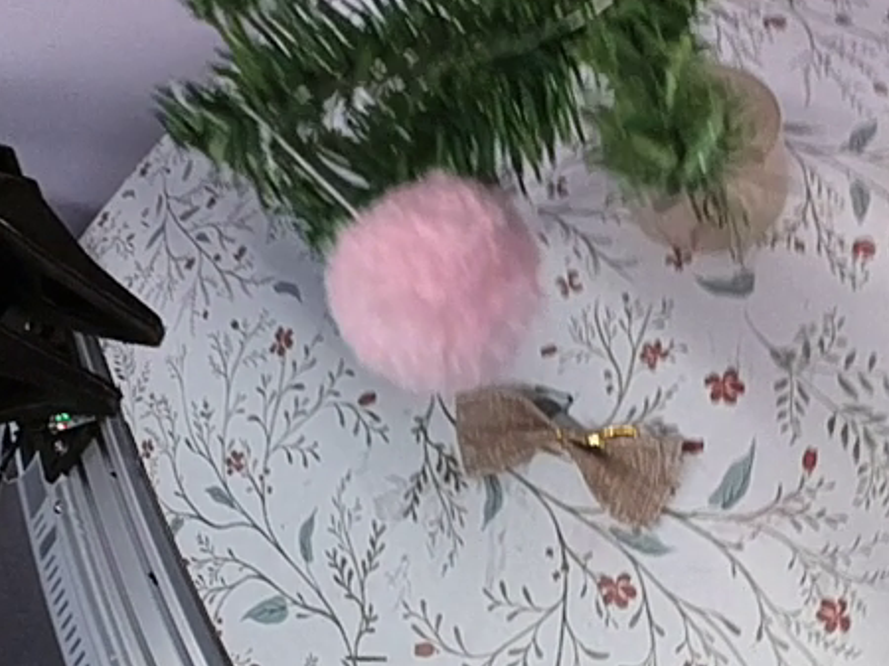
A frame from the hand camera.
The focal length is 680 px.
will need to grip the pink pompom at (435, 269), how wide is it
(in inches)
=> Around 2.0 in, I'd say.
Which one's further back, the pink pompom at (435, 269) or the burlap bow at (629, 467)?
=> My answer is the burlap bow.
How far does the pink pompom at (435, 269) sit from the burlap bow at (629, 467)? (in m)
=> Roughly 0.160 m in a straight line.
